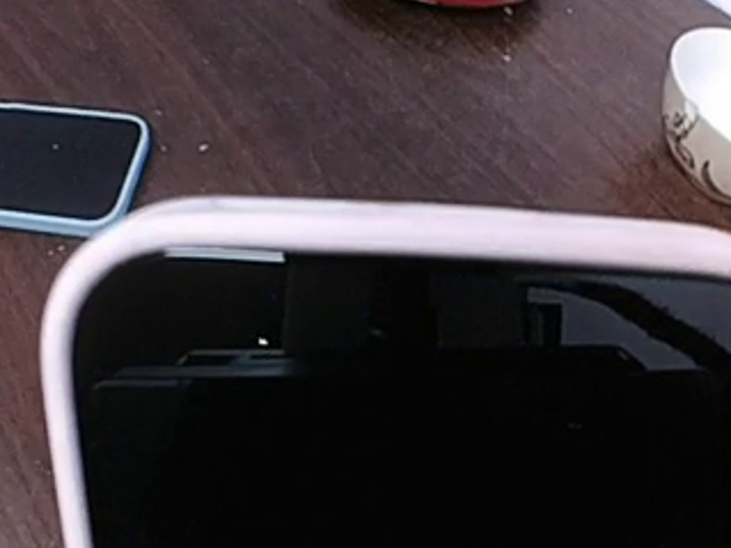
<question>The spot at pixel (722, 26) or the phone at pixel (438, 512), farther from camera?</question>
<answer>spot at pixel (722, 26)</answer>
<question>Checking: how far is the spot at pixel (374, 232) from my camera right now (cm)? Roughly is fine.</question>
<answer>6</answer>
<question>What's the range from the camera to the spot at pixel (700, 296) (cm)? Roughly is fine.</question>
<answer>6</answer>
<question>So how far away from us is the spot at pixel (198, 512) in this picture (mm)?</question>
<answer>69</answer>
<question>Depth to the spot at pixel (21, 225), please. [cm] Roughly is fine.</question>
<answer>36</answer>
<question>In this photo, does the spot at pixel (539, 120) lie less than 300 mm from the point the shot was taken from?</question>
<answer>No</answer>
